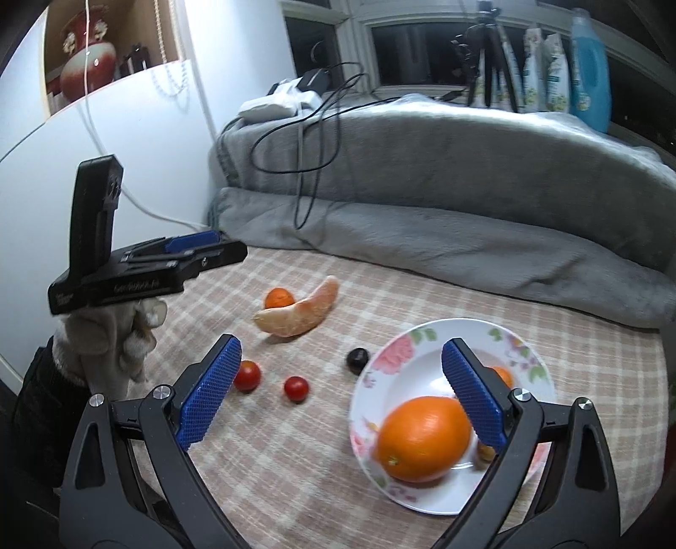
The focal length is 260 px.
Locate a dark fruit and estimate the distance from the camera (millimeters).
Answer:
(358, 360), 236 millimeters

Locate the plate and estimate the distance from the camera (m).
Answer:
[422,359], 0.223 m

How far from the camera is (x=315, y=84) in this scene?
389 millimetres

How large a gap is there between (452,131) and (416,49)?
0.888 meters

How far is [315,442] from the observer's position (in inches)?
7.50

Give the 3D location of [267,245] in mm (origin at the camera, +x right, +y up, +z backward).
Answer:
(-126, 36, -439)

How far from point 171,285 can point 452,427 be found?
0.192m

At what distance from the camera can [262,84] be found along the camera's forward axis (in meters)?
0.497

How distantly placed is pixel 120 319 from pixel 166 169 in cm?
35.2

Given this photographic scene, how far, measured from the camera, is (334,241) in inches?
14.87

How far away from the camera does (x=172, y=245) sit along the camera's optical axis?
0.729 ft

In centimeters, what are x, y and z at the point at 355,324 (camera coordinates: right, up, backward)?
(1.7, -6.6, -29.1)

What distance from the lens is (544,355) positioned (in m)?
0.203

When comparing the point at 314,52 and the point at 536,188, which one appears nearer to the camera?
the point at 536,188

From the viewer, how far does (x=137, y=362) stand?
6.50 inches

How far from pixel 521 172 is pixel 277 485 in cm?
40.1

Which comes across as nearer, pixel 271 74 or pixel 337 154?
pixel 337 154

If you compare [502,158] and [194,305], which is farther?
[194,305]

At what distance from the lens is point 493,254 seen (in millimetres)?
277

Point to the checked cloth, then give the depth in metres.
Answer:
[296,465], 0.174 metres

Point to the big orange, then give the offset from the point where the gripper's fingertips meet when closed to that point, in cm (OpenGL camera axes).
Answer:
[424,439], offset (4.9, -6.6, 0.6)
